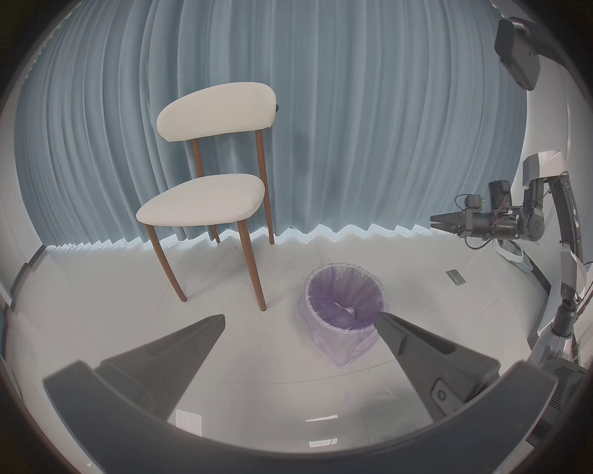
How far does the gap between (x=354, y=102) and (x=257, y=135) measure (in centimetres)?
46.7

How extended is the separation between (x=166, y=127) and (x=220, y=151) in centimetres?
28.6

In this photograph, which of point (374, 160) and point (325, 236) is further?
point (325, 236)

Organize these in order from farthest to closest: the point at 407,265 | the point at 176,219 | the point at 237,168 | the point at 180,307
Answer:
1. the point at 407,265
2. the point at 237,168
3. the point at 180,307
4. the point at 176,219

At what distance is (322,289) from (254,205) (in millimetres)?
322

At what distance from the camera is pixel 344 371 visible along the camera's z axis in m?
0.424

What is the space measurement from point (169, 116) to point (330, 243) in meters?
1.014

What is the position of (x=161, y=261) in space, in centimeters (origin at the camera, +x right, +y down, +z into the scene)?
(-48.7, 8.4, 46.8)

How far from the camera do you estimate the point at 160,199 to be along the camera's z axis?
0.419 meters

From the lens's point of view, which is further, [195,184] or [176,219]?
[195,184]

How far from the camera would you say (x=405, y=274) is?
756 millimetres

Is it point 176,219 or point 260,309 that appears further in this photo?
point 260,309

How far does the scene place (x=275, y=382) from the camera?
399mm

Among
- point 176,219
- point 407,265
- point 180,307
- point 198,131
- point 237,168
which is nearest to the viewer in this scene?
point 176,219

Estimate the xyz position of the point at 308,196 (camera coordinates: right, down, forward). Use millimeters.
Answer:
(61, -218, 823)

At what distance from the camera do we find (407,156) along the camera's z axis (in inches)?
29.71

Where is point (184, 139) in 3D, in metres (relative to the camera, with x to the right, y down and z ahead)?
(-0.457, -0.404, 0.506)

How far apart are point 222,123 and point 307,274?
755mm

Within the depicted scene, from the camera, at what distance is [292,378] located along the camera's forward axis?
41.1 cm

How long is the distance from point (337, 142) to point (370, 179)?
0.296 metres

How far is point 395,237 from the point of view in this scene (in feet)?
3.375

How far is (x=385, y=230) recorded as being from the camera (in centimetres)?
109.5

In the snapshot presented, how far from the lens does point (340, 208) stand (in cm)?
89.3
